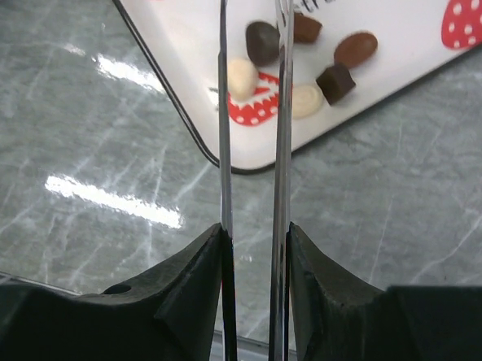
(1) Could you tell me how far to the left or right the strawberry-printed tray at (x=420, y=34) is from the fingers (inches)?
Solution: right by 5.4
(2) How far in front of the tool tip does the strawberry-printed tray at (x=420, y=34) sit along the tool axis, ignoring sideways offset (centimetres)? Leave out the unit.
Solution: 20.2
